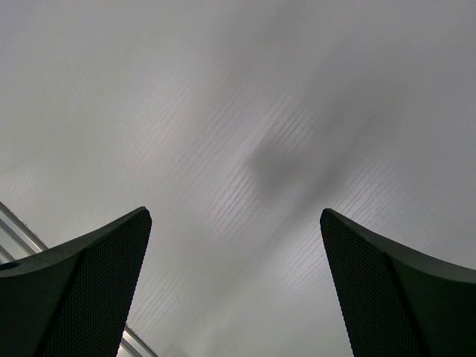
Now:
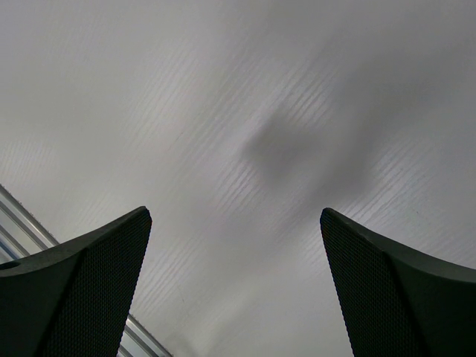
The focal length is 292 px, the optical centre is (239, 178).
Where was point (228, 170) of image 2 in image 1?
[224, 187]
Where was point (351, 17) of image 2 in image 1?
[321, 63]
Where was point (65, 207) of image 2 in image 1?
[69, 226]
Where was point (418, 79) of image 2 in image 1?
[375, 111]
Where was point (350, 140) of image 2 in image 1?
[325, 159]
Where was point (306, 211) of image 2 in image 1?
[292, 221]
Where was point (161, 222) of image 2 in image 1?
[162, 237]
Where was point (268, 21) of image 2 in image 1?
[256, 65]
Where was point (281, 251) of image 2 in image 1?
[271, 257]
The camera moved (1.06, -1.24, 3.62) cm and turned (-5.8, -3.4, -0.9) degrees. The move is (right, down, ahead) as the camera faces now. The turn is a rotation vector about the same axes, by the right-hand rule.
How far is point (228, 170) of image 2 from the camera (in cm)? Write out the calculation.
In image 1: (224, 187)
Lens distortion: small
Without the rotation = (224, 187) rotated by (5.8, 3.4, 0.9) degrees = (241, 157)
Parallax in x = 241 - 228 = 13 px
Pixels from centre = 241 - 239 = 2 px
Depth = (focal length * move right - pixels from centre * move ahead) / parallax = (292 * 1.06 - 2 * 3.62) / 13 = (309.52 - 7.24) / 13 = 302.28 / 13 = 23.3 cm
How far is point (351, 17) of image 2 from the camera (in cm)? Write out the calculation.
In image 1: (321, 63)
Lens distortion: small
Without the rotation = (321, 63) rotated by (5.8, 3.4, 0.9) degrees = (347, 26)
Parallax in y = 26 - 17 = 9 px, too small to triangulate
Estimated depth: about 17.7 cm
